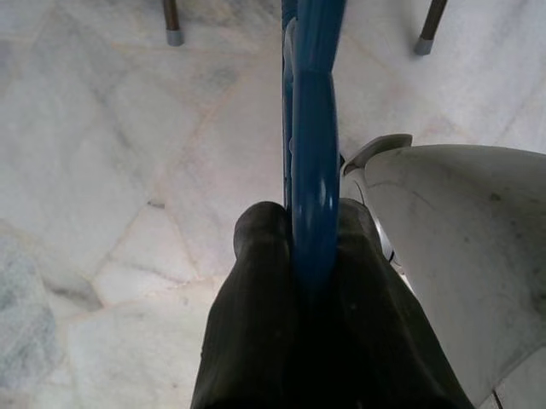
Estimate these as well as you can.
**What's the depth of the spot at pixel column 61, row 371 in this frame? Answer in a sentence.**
Relative to the camera, the spot at pixel column 61, row 371 sits at a depth of 70.1 cm.

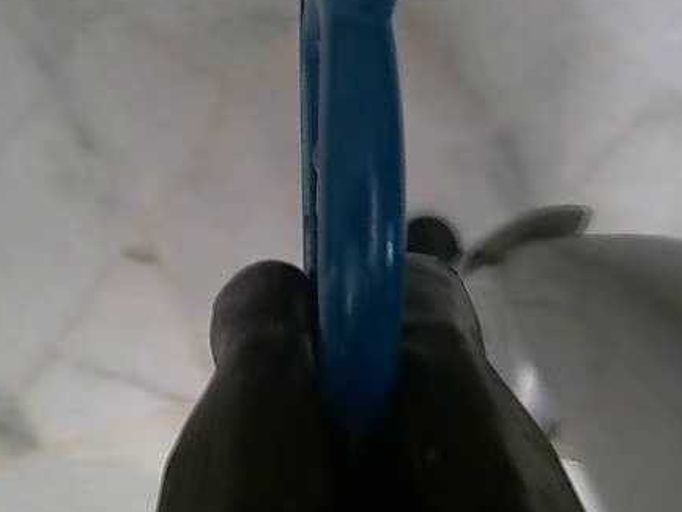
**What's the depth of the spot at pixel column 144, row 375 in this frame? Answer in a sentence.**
Relative to the camera, the spot at pixel column 144, row 375 sits at a depth of 62.6 cm.

